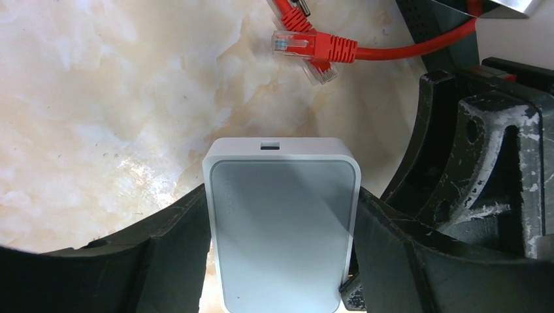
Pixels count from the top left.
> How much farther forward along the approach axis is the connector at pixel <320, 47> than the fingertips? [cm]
Something like 5.1 centimetres.
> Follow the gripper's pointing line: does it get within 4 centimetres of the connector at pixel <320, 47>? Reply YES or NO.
NO
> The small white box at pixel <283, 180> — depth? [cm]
It's roughly 12.4 centimetres from the lens.
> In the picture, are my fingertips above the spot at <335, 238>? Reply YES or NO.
YES.
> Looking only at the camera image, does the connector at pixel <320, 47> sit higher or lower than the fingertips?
In the camera image, the connector at pixel <320, 47> appears higher than the fingertips.
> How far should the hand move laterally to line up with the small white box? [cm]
Looks like 0.1 centimetres to the right.
